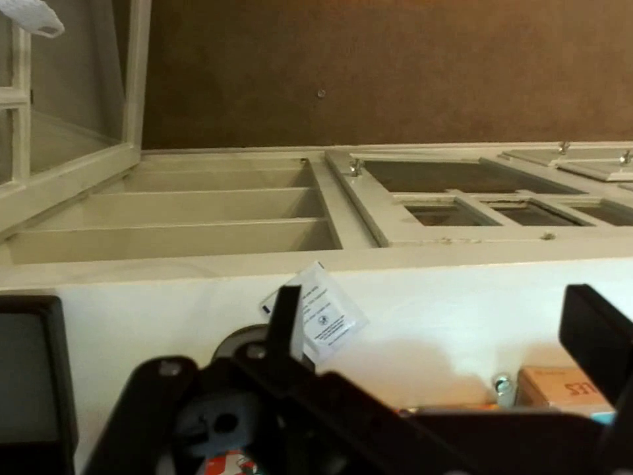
how far is the spot at (362, 293) from the spot at (233, 231) in real life
Answer in mm. Roughly is fine. Return JSON.

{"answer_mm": 402}

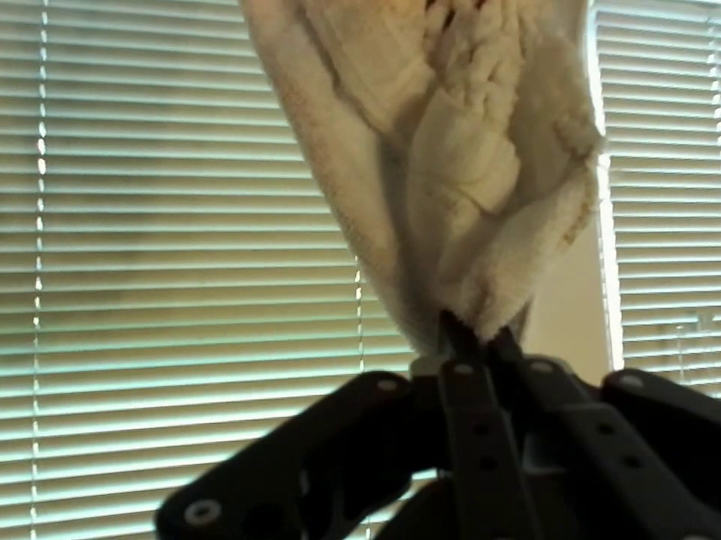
how far is the spot at (273, 414) from the spot at (125, 373) in real life
Answer in mm. Roughly is fine. Return JSON.

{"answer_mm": 151}

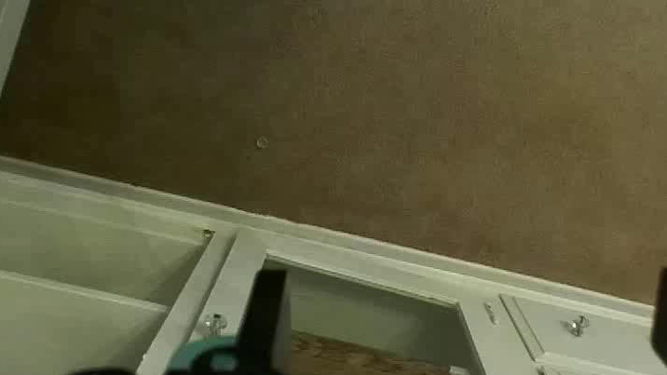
how far is the spot at (84, 261) from the spot at (360, 353) in real life
Answer in mm. Roughly is fine. Return JSON.

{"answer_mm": 643}

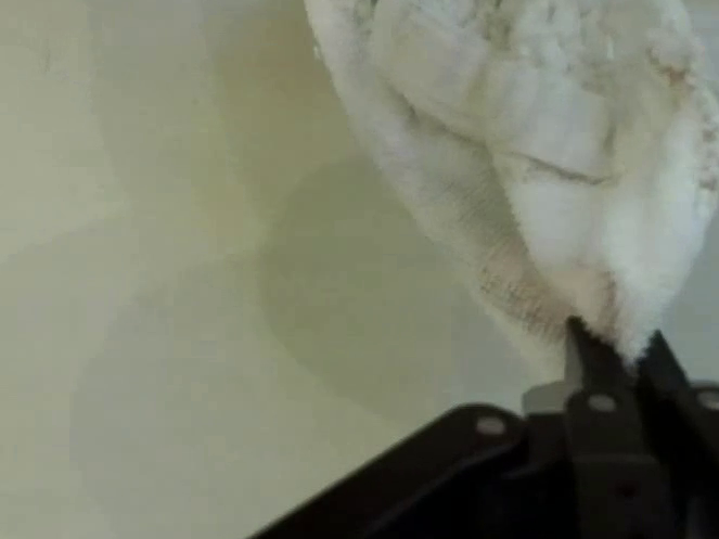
how far is the spot at (269, 26) from the spot at (197, 375) in real life
Answer in mm. Roughly is fine. Return JSON.

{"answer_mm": 239}

